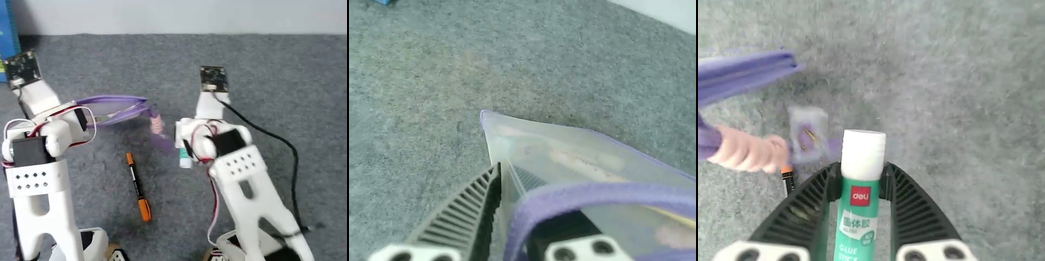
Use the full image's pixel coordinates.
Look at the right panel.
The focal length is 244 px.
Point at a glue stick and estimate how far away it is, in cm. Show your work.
Position in the image: (862, 155)
Opposite edges: (841, 195), (878, 198)
Size in the image = sqrt((878 - 841)^2 + (198 - 195)^2) = 37 px
Real size: about 1.8 cm
Depth = focal length * real size / size in the image = 244 * 1.8 / 37 = 11.9 cm
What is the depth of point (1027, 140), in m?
0.218
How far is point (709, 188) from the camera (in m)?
0.271
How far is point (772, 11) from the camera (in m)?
0.291
